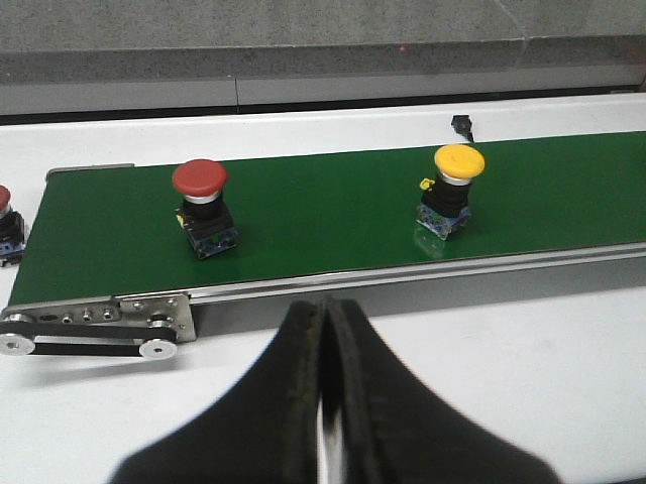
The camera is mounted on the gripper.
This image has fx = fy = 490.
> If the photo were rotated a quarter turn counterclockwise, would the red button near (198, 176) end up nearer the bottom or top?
bottom
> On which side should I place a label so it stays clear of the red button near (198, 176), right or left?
right
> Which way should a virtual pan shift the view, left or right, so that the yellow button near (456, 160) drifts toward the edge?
left
